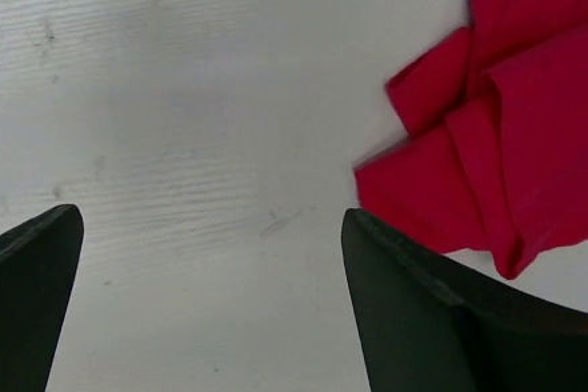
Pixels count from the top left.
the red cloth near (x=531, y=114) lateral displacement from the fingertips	Right 16.0cm.
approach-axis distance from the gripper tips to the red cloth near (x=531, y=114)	10.5cm.
